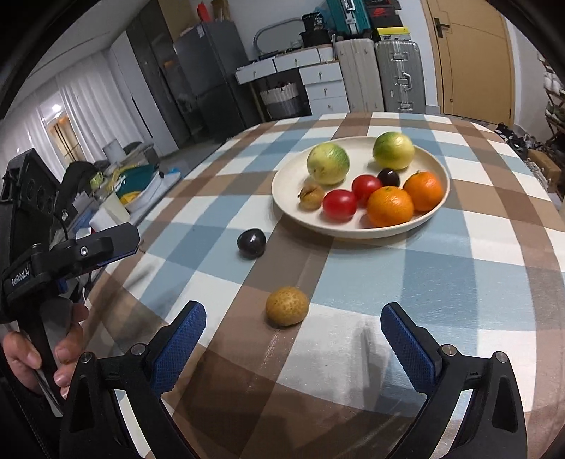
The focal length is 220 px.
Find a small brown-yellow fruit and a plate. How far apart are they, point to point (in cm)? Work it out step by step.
Small brown-yellow fruit: pixel (287, 305), depth: about 13.7 cm
Plate: pixel (289, 180), depth: about 26.2 cm
Gap in the image plane: about 11.9 cm
Depth gap = 26.2 - 13.7 = 12.5 cm
Straight-line distance = sqrt(gap in the image plane^2 + depth gap^2) = sqrt(11.9^2 + 12.5^2) = 17.3 cm
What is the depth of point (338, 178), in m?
0.23
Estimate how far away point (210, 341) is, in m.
0.15
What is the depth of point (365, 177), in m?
0.20
